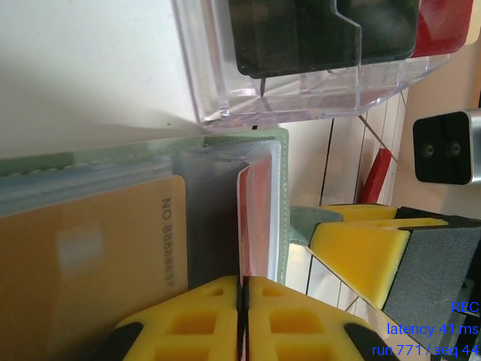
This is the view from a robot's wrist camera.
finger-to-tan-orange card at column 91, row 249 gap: 2.0 inches.
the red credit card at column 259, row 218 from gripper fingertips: 1.2 inches.
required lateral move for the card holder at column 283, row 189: Right.
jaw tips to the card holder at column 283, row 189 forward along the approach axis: 2.1 inches.
